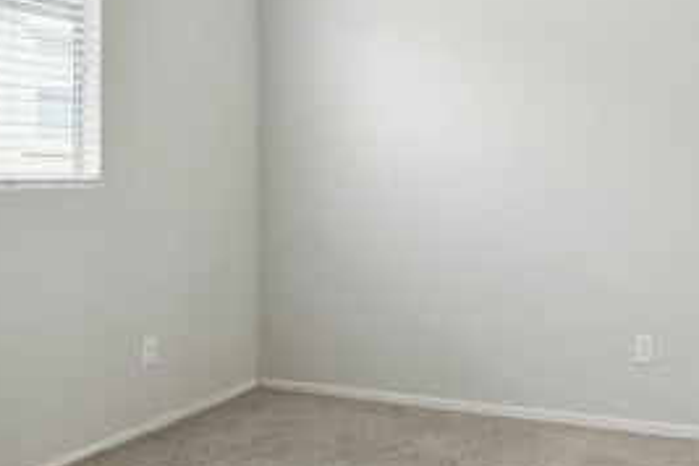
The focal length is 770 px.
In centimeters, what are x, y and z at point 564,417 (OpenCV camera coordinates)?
(97, 82, 343)

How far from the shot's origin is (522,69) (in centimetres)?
341

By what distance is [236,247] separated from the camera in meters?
4.02

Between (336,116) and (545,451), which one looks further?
(336,116)

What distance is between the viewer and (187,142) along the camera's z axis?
365cm

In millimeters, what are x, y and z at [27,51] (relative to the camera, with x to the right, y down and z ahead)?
(-1182, -686, 2955)

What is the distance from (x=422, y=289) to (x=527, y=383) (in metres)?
0.66

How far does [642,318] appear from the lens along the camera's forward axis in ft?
10.6

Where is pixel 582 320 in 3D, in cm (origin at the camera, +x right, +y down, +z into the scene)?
(104, 38, 336)

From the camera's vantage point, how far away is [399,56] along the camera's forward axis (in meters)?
3.72

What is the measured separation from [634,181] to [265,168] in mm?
1903

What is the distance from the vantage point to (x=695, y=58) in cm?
304

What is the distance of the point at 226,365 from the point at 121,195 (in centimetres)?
111

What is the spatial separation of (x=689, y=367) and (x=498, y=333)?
841 mm

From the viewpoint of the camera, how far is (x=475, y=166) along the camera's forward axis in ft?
11.7

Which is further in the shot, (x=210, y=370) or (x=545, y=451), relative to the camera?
(x=210, y=370)

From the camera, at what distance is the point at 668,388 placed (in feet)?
10.5

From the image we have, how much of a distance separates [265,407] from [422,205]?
1226 millimetres

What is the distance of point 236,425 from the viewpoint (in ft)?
11.7

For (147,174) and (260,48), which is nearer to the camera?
(147,174)

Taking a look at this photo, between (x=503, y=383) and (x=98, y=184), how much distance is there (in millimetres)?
1971
